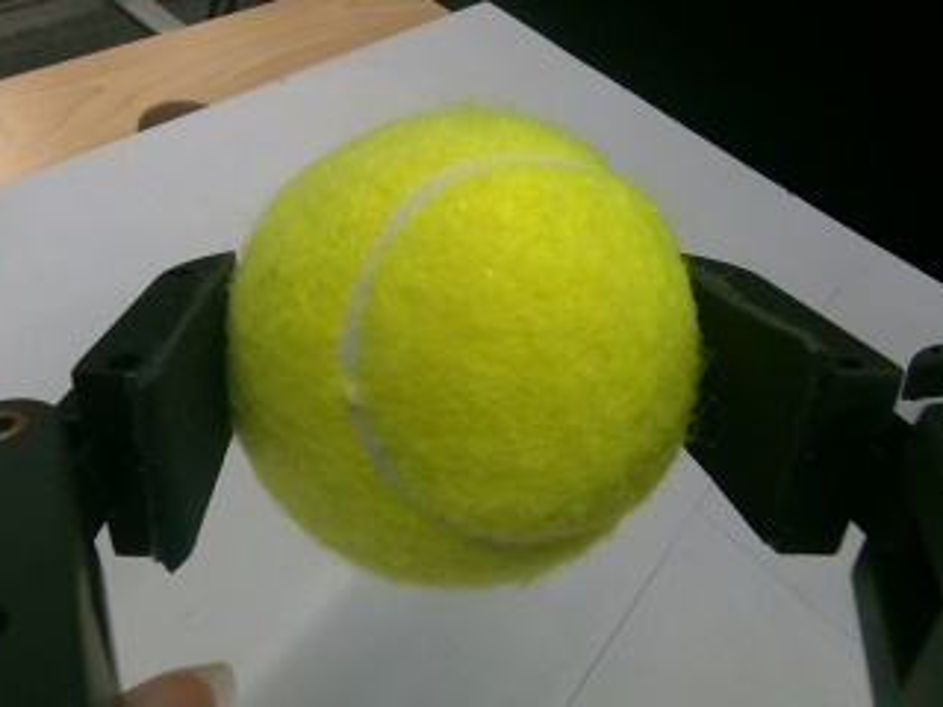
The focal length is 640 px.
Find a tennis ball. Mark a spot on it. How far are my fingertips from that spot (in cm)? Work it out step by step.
Where the fingertips would meet: pixel (437, 325), depth ≈ 10.8 cm
Tennis ball: pixel (464, 340), depth ≈ 7.9 cm
Ahead = object depth − fingertip depth = 7.9 − 10.8 = -2.9 cm
Right of the fingertips ≈ 0.2 cm
Down from the fingertips ≈ 0.3 cm
Total distance = √(ahead² + right² + down²) = √((-2.9)² + 0.2² + 0.3²) = 2.9 cm
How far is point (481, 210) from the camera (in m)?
0.080
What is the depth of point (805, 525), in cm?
8.4
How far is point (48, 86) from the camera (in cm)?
35.7
